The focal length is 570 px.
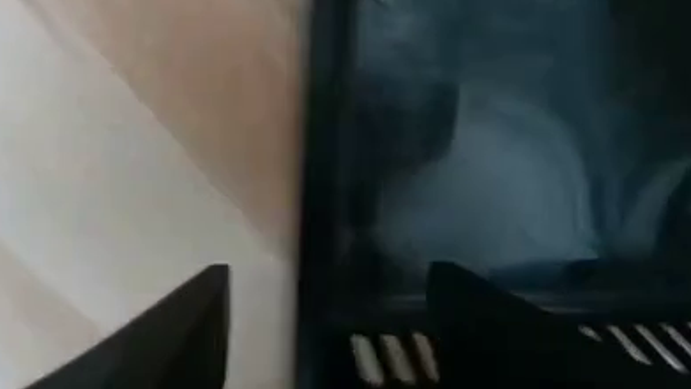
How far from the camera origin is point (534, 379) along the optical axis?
0.073m

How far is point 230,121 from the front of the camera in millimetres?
123

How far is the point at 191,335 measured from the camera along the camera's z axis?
7.2cm

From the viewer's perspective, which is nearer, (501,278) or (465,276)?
(465,276)

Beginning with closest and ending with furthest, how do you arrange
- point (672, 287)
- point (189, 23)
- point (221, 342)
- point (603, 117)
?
1. point (221, 342)
2. point (189, 23)
3. point (603, 117)
4. point (672, 287)

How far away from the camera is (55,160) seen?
4.56 inches

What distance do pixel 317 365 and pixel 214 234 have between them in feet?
0.138

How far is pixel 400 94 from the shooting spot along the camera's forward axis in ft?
0.404

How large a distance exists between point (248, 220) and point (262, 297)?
0.021 meters

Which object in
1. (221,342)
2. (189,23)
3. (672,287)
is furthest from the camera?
(672,287)

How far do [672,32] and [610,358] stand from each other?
0.292 ft

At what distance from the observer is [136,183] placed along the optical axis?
122 millimetres

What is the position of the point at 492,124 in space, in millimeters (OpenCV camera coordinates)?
(32, -15, 130)

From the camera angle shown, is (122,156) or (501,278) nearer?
(122,156)

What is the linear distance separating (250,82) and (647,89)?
8.8cm

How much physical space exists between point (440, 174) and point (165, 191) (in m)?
0.062

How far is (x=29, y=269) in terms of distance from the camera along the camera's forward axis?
12.2cm

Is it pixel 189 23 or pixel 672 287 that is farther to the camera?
pixel 672 287

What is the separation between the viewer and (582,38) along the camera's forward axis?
128mm

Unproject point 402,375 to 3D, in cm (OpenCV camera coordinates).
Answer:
(1.2, 4.1, 13.3)

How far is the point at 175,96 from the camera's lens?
0.118 m

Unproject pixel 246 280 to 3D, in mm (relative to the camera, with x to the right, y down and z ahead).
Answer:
(-24, 21, 136)

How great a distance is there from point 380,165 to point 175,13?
54 millimetres
